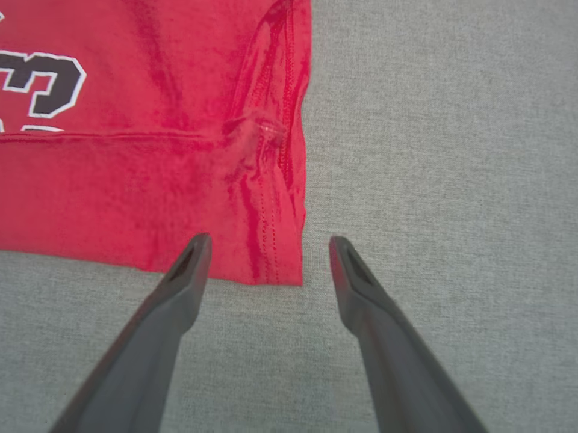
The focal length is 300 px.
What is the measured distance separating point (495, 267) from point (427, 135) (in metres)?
0.083

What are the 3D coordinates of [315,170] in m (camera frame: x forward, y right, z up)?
(0.171, 0.015, 0.026)

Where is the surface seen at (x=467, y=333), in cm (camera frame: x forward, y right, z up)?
(16.3, 9.3, -6.2)

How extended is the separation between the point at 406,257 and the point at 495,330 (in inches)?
2.36

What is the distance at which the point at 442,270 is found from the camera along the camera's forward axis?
6.58 inches

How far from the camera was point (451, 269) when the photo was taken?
16.8 cm

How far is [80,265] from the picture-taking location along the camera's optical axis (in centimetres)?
15.0

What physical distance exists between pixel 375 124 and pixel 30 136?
203 mm

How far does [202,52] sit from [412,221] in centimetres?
15.7

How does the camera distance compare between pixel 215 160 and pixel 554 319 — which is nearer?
pixel 215 160

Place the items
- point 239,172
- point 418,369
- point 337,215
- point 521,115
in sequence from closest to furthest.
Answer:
point 418,369, point 239,172, point 337,215, point 521,115

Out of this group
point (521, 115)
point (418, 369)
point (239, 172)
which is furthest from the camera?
point (521, 115)

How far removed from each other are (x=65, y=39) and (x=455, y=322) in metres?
0.288

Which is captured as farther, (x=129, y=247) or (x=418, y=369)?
(x=129, y=247)

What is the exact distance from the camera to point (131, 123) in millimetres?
162

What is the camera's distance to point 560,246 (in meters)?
0.177

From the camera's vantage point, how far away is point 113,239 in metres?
0.148

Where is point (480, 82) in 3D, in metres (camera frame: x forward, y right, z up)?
(0.196, 0.121, 0.086)

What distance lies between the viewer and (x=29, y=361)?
0.142 m

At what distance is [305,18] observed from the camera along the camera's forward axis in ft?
0.631

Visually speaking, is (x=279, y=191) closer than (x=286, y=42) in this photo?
Yes

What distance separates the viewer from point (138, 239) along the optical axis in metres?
0.148

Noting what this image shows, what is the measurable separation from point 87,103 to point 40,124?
0.031 meters
